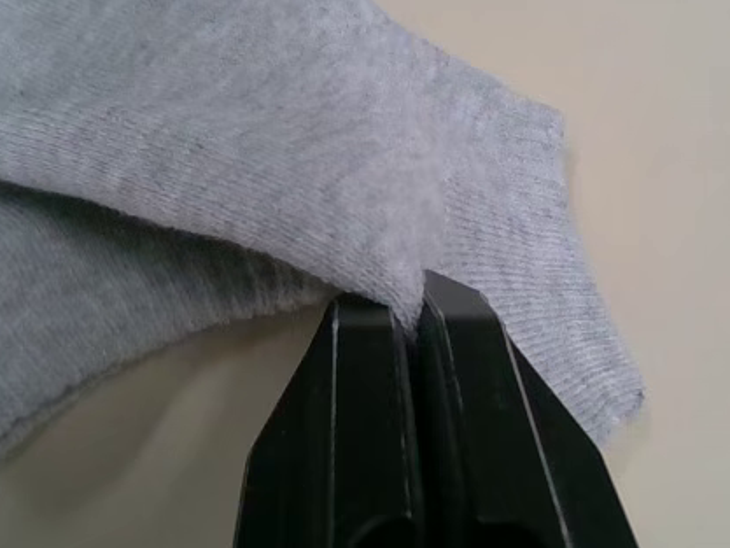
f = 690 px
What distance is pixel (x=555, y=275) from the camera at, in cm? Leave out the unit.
11.2
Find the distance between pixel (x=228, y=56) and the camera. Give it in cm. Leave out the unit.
10.3
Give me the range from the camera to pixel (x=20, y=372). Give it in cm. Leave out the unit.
8.8
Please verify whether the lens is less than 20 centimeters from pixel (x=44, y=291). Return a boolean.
True
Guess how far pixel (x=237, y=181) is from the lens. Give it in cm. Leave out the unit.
8.7
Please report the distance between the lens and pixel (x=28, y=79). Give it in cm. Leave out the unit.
9.8
